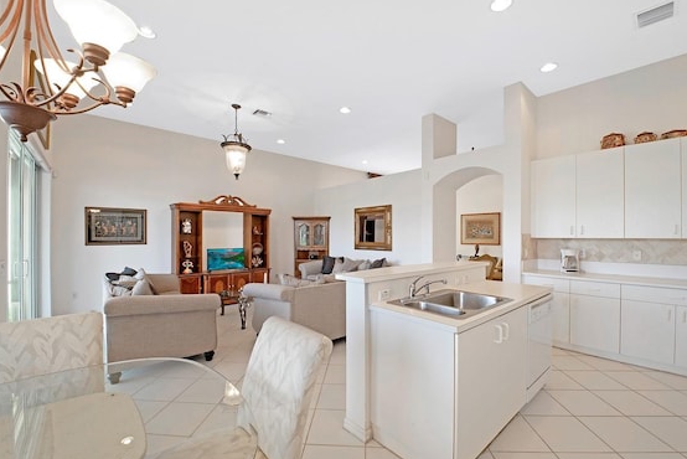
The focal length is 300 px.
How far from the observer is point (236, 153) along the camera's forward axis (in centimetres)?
421

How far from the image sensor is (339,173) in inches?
338

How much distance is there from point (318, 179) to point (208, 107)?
12.7 feet

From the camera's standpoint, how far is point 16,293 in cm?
345

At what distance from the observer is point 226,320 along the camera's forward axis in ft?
15.9

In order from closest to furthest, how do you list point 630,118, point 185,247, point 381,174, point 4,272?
point 4,272
point 630,118
point 185,247
point 381,174

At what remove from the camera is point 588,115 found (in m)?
3.78

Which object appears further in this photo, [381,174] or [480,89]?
[381,174]

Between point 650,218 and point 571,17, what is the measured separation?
7.29 ft

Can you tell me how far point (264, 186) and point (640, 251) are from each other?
257 inches

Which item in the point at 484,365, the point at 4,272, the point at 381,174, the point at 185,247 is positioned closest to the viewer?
the point at 484,365

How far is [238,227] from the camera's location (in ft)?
21.5

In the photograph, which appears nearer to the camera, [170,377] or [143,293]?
[170,377]

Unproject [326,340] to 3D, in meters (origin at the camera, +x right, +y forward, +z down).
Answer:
(-0.07, 1.23, 0.45)

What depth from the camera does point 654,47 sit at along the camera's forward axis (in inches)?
121

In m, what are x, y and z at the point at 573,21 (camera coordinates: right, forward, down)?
(2.03, 2.68, -1.83)

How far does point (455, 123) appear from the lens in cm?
505

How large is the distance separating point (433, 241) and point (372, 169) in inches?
184

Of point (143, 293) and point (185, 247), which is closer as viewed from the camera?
point (143, 293)

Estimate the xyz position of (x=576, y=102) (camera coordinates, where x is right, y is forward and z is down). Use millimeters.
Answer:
(2949, 3854, -1613)

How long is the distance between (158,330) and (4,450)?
2.14 meters

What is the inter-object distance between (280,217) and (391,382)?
19.6 ft

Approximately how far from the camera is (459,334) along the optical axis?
1549 millimetres
